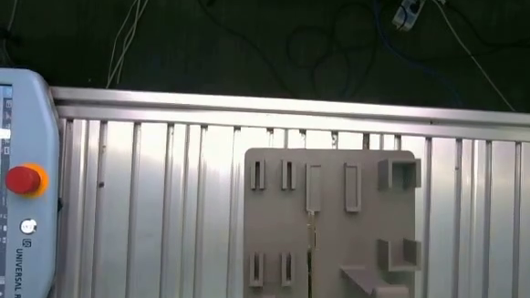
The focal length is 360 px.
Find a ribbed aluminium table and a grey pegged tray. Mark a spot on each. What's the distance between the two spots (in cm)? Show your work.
Ribbed aluminium table: pixel (164, 268), depth ≈ 43.0 cm
Grey pegged tray: pixel (365, 231), depth ≈ 43.7 cm
Offset across the image ≈ 24.4 cm
Depth offset = 43.7 - 43.0 = 0.7 cm
Distance = sqrt(offset across the image^2 + depth offset^2) = sqrt(24.4^2 + 0.7^2) = 24.4 cm
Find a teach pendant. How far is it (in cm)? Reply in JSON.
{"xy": [23, 240], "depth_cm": 38.7}
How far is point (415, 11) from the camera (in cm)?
130.3
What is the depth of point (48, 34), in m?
1.247
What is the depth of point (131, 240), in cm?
42.8
